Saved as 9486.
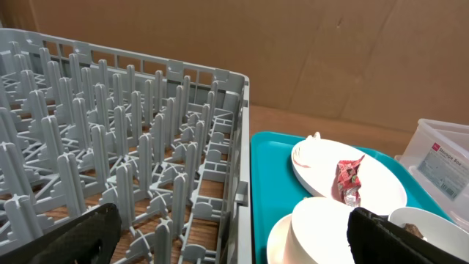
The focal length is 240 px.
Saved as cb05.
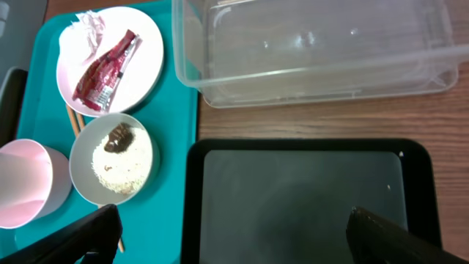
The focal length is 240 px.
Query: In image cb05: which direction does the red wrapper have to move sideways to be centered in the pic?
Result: right
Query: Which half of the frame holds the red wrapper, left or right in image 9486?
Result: right
